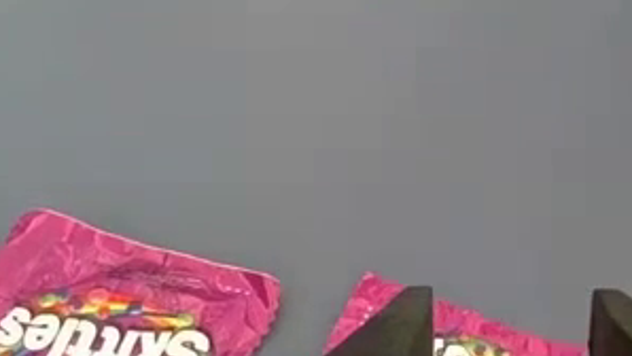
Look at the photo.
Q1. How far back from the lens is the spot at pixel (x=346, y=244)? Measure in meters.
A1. 0.224 meters

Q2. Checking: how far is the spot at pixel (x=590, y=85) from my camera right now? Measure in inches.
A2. 10.7 inches

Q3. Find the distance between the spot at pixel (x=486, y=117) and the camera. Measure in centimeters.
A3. 26.0 centimeters

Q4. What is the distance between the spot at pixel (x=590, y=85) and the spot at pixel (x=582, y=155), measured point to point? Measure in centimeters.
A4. 4.1 centimeters

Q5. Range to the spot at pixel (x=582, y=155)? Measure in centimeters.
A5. 24.7 centimeters

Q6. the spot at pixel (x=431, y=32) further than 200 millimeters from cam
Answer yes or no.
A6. yes

